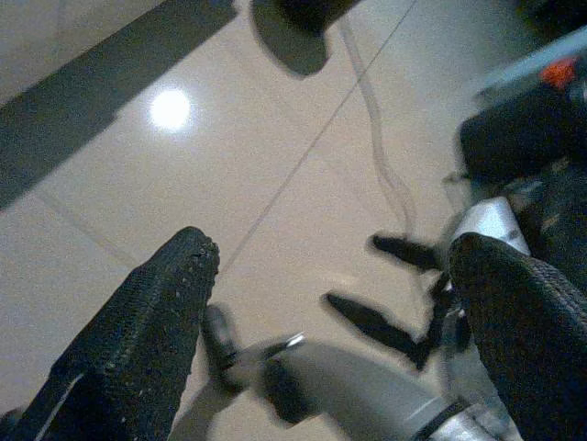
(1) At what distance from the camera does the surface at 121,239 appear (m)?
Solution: 0.694
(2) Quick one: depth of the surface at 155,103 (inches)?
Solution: 30.9
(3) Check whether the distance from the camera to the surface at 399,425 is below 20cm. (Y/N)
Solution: N
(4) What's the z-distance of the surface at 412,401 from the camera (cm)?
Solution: 30.9
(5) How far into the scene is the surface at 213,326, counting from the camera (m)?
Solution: 0.743
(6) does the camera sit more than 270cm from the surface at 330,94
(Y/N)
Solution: N
